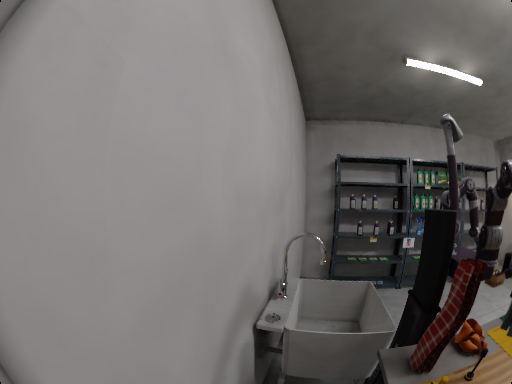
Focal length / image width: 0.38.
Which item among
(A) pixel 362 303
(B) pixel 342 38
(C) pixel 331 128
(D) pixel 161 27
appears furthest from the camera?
(C) pixel 331 128

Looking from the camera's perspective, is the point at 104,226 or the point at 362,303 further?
the point at 362,303

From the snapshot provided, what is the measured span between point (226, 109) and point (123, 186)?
323 mm

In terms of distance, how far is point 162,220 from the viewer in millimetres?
258

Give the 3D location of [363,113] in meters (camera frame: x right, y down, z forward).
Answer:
(1.748, -1.276, 2.607)

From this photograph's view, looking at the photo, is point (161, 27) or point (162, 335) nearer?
point (161, 27)

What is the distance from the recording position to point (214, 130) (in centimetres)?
39.0

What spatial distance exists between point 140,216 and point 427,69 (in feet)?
8.501

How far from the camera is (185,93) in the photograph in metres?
0.287

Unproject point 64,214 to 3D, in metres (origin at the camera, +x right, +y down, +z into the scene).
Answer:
(-0.184, 0.022, 0.118)

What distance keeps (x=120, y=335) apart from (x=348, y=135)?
3.535 meters

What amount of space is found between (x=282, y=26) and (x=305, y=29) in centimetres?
19.7

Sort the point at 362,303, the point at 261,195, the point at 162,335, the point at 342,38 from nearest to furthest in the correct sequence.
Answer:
the point at 162,335, the point at 261,195, the point at 362,303, the point at 342,38

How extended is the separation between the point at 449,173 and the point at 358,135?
267.0 cm

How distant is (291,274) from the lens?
1809 millimetres

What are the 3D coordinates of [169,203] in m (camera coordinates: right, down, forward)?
(-0.132, 0.018, 0.272)

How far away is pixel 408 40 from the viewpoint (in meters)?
0.927

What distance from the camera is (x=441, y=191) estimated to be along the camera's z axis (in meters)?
2.340

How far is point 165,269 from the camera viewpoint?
0.257m

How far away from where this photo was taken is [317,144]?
314.9 centimetres

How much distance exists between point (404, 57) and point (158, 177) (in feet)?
7.402

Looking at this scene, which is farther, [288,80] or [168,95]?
[288,80]

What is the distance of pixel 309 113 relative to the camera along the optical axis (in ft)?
9.564
